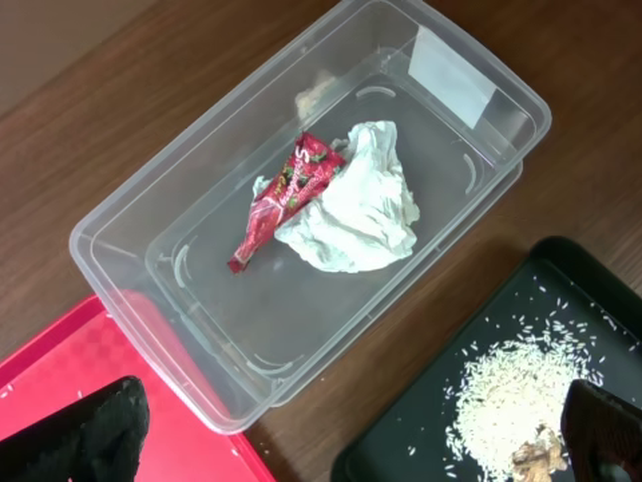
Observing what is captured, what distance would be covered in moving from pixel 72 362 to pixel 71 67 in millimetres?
311

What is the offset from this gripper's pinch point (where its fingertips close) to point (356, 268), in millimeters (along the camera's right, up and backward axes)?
(24, 11, -277)

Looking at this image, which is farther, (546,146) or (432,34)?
(546,146)

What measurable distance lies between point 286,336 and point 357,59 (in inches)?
10.45

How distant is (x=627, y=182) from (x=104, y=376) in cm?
50.7

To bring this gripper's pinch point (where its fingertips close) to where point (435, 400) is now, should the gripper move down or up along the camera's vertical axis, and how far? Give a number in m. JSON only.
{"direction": "down", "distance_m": 0.099}

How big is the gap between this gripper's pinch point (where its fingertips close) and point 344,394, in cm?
28.9

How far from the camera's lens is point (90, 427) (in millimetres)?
78

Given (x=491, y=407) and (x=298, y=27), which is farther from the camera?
(x=298, y=27)

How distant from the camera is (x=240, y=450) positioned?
0.362 metres

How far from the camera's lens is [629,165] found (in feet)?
1.273

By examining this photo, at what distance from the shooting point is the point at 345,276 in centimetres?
38.9

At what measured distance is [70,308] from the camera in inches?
16.33

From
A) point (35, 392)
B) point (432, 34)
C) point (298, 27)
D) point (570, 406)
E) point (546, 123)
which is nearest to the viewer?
point (570, 406)

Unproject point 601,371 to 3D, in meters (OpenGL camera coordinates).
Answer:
(0.235, -0.109, -0.344)

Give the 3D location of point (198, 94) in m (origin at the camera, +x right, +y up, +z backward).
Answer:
(-0.126, 0.152, -0.460)

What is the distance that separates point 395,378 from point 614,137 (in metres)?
0.311

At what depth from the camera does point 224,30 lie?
0.477 meters

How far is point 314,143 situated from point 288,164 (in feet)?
0.097

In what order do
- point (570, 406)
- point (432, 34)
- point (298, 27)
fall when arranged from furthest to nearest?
point (298, 27) > point (432, 34) > point (570, 406)

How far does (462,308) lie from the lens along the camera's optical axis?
0.373 meters

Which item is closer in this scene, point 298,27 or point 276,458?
point 276,458

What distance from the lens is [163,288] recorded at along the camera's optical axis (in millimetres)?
401

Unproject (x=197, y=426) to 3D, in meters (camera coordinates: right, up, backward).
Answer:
(-0.103, -0.156, -0.373)

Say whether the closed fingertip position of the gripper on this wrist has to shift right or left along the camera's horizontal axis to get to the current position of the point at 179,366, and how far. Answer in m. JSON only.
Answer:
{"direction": "left", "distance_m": 0.099}

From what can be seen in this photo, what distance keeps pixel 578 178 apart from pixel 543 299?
0.404ft

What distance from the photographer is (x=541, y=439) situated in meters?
0.336
